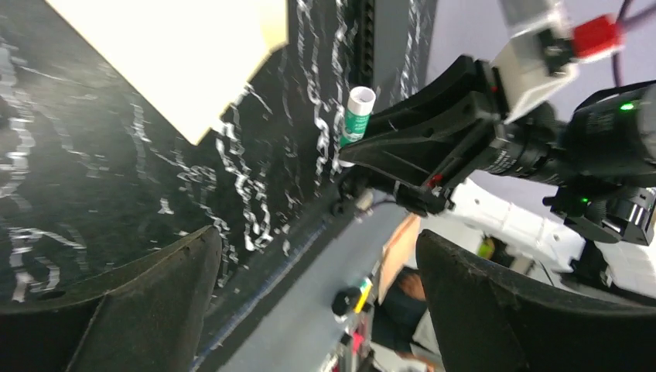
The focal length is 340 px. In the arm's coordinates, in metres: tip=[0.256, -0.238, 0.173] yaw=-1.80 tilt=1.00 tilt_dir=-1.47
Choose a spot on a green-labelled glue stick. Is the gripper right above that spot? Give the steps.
Green-labelled glue stick: at (360, 94)
Going straight down, the gripper lands at: (124, 140)
Error right in the picture ≈ 0.133 m
Error up in the picture ≈ 0.014 m
Picture right, in the arm's axes = (cos(yaw), sin(yaw)) = (cos(-1.80), sin(-1.80)) = (-0.227, -0.974)
Picture up, in the arm's axes = (-sin(yaw), cos(yaw)) = (0.974, -0.227)
Move = error right × picture right + error up × picture up = 0.133 × (-0.227, -0.974) + 0.014 × (0.974, -0.227) = (-0.017, -0.133) m
Target = tip + move = (0.256, -0.238) + (-0.017, -0.133) = (0.239, -0.371) m
Distance to move = √((-0.017)² + (-0.133)²) = 0.134 m
Lined up (within 0.02 m)? 0.134 ≥ 0.02, so no
